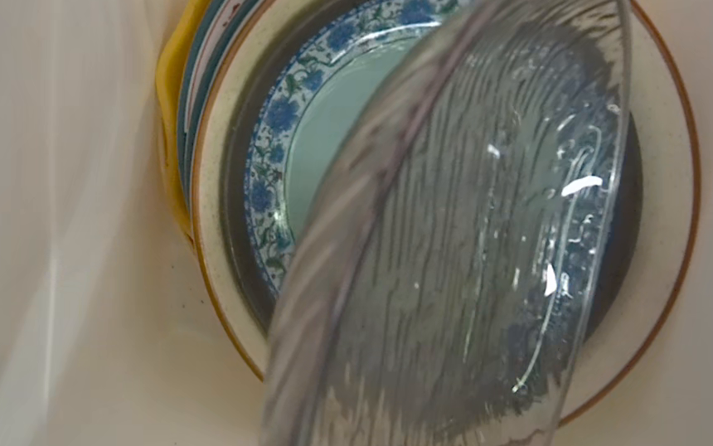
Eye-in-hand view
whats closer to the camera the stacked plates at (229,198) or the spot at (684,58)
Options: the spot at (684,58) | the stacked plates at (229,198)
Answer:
the stacked plates at (229,198)
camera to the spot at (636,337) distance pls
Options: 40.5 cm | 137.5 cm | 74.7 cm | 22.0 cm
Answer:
22.0 cm
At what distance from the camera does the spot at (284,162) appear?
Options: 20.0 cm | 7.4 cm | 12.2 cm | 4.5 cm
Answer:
20.0 cm
